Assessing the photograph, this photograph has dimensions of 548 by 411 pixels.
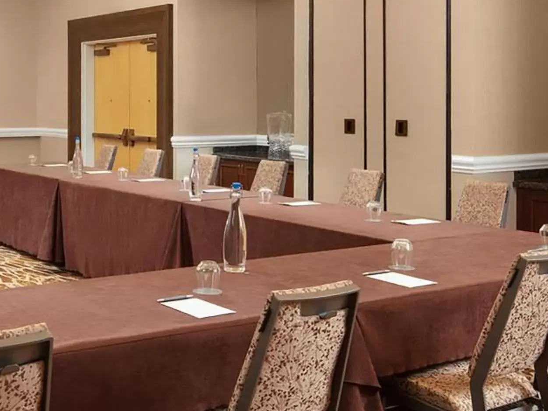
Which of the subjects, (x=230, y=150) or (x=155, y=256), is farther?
(x=230, y=150)

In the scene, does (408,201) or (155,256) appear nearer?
(155,256)

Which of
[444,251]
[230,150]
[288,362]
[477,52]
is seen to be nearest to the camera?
[288,362]

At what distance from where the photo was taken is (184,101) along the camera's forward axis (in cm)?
976

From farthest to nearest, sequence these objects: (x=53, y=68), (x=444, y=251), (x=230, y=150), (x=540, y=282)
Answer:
(x=53, y=68) → (x=230, y=150) → (x=444, y=251) → (x=540, y=282)

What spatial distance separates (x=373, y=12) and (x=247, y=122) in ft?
10.2

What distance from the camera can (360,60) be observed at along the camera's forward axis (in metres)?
7.67

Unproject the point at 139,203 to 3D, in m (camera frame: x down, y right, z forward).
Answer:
(-0.01, -0.92, 6.22)

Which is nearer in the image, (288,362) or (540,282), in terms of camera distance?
(288,362)

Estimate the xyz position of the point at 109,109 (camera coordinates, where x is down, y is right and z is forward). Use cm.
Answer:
(-117, -200, 1111)

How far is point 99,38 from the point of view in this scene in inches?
429

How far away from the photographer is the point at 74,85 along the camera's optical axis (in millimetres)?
11454

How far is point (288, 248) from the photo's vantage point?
502 centimetres

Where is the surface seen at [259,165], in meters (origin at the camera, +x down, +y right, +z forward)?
(-0.35, -0.14, 8.05)

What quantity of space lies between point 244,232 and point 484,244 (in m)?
1.37

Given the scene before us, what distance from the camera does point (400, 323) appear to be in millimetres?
3092

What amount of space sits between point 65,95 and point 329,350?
996 centimetres

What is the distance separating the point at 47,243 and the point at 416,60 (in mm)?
3218

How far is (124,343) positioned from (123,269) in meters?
3.96

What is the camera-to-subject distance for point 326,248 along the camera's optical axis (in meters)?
4.75

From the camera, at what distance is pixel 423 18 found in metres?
7.13

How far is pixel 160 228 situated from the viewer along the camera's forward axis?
5.96 metres

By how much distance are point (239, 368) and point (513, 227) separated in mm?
4729
